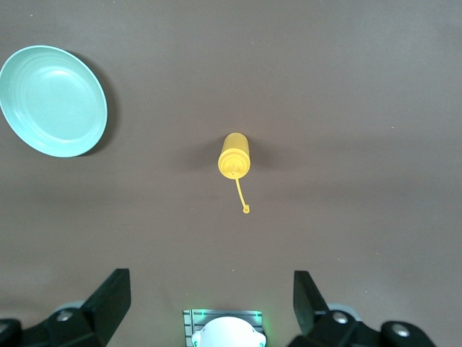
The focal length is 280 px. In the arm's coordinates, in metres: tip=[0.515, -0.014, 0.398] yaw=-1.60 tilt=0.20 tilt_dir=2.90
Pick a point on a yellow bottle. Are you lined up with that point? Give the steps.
Yellow bottle: at (234, 157)
Going straight down, the gripper lands at: (230, 161)
Gap right in the picture: about 0.006 m
Gap up in the picture: about 0.006 m
Picture right, in the arm's axes = (cos(yaw), sin(yaw)) = (cos(-1.60), sin(-1.60)) = (-0.029, -1.000)
Picture up, in the arm's axes = (-sin(yaw), cos(yaw)) = (1.000, -0.029)
Move = gap right * picture right + gap up * picture up = 0.006 * (-0.029, -1.000) + 0.006 * (1.000, -0.029) = (0.006, -0.006) m
Goal = tip + move = (0.515, -0.014) + (0.006, -0.006) = (0.521, -0.020) m
Length of the move = sqrt(0.006^2 + (-0.006)^2) = 0.008 m
Lined up (within 0.02 m)? 0.008 < 0.02, so yes
